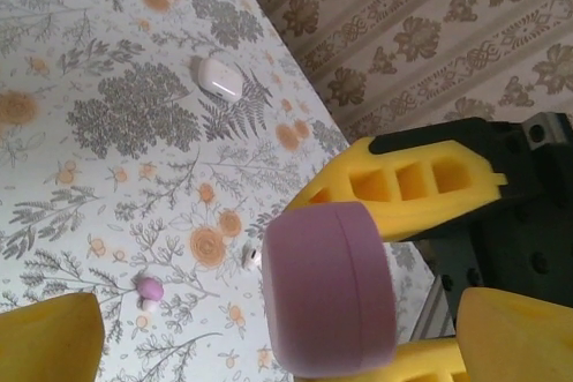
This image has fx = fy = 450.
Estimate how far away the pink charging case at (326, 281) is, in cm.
9.7
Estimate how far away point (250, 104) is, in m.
0.574
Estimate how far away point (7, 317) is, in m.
0.078
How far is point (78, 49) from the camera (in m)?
0.428
